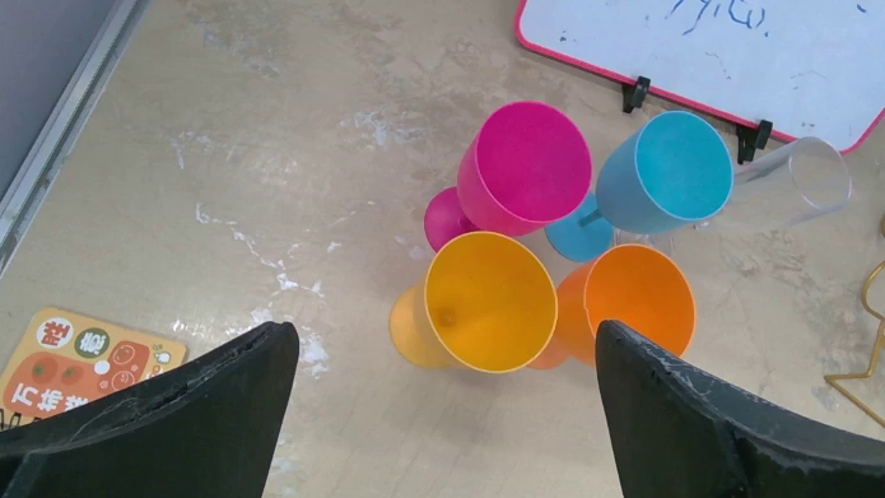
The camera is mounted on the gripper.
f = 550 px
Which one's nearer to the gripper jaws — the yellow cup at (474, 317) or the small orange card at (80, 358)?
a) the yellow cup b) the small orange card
a
